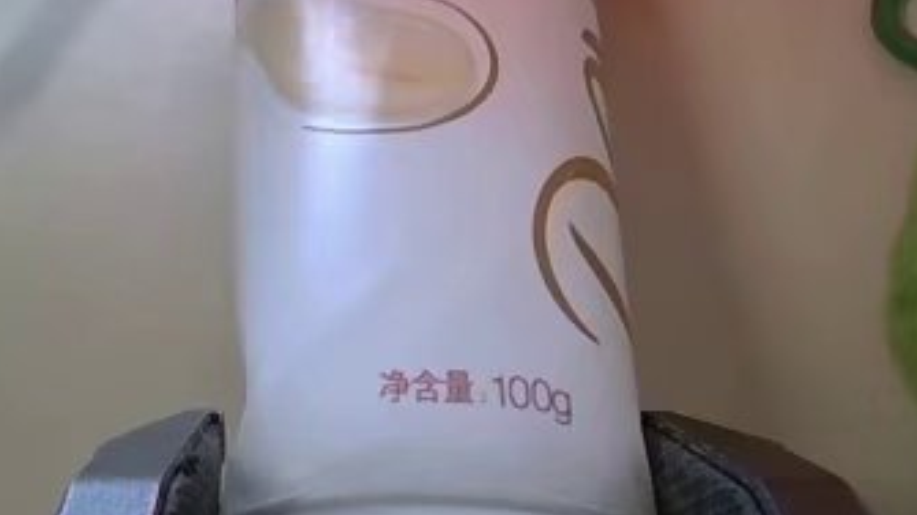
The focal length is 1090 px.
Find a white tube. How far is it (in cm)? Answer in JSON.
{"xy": [417, 253], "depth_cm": 9.9}
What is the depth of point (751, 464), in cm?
8.2
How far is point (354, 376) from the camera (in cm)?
9.2
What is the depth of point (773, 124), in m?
0.133
